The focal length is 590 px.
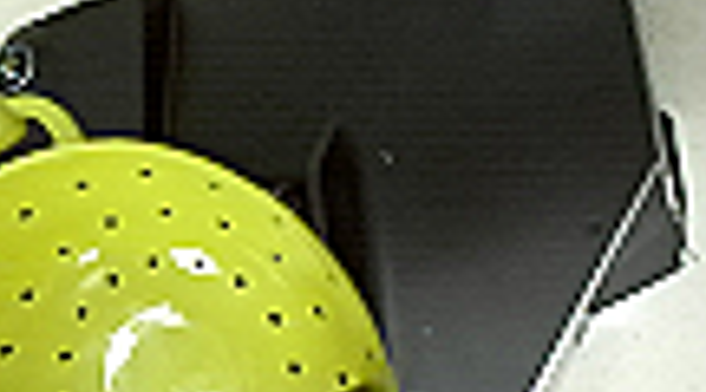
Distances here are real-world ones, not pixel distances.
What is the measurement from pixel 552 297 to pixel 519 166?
88 mm

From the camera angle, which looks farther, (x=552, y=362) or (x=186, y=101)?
(x=186, y=101)

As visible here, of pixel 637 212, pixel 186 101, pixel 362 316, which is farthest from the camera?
pixel 186 101

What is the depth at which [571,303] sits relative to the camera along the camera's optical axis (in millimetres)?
400

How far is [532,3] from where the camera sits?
1.402 feet

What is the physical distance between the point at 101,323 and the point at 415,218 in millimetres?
317

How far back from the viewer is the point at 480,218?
0.425m

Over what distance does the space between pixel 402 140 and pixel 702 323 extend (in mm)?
412

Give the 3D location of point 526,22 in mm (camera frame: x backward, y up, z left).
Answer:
(-428, 124, -122)

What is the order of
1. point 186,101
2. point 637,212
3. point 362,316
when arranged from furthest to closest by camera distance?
1. point 186,101
2. point 637,212
3. point 362,316

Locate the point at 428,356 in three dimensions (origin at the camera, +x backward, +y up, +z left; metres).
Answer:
(-0.426, -0.110, -0.051)

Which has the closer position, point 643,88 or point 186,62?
point 643,88

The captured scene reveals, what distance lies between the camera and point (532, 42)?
42.6 cm

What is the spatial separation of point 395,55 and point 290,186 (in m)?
0.131

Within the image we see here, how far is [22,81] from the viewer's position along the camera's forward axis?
613 millimetres

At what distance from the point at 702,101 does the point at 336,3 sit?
415 mm

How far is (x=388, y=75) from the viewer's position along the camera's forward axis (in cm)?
45.4

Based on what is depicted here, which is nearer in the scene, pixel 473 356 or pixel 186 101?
pixel 473 356

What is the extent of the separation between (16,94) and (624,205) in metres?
0.597

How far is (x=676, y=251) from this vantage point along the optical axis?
0.449 meters

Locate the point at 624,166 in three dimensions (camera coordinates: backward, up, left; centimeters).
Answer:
(-39.9, 2.0, -17.2)

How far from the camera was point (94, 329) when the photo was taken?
0.455 ft

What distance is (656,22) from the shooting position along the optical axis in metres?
0.662
